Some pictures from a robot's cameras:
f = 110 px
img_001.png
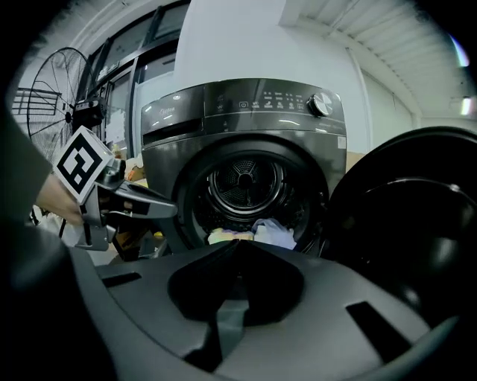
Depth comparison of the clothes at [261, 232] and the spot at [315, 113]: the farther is the clothes at [261, 232].
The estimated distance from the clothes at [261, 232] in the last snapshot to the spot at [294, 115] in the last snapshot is 37 cm.
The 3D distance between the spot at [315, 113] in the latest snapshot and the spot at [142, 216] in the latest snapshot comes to 41 cm.
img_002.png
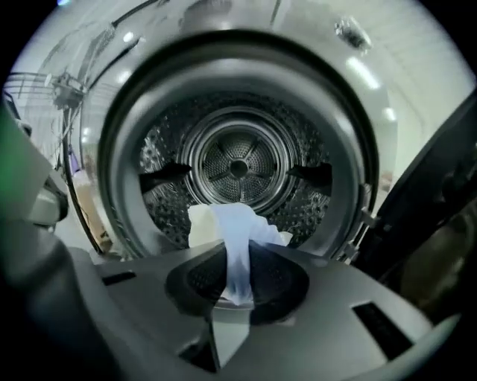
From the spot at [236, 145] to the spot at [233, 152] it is 4 cm.
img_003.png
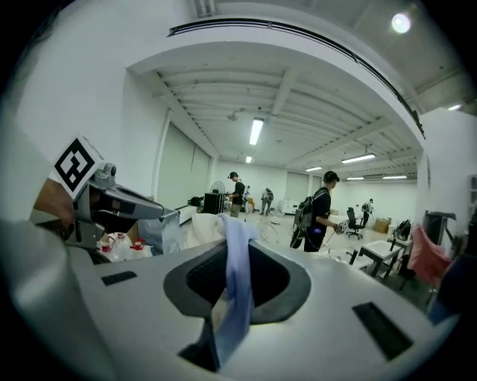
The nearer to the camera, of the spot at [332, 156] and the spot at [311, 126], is the spot at [311, 126].
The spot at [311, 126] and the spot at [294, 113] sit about 66 cm from each other.
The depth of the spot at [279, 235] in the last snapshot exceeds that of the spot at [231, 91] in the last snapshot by 170 cm.
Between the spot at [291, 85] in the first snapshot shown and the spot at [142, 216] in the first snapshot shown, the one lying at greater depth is the spot at [291, 85] in the first snapshot shown.
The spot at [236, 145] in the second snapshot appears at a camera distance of 53 cm.
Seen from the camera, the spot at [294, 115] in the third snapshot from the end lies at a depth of 22 cm.
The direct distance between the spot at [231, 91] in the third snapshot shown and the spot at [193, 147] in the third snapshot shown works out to 247 cm.
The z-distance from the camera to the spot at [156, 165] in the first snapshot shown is 25 cm.
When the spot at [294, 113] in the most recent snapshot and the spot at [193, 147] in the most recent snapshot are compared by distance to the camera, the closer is the spot at [294, 113] in the most recent snapshot.
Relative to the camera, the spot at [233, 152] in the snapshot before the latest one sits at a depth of 54 cm.
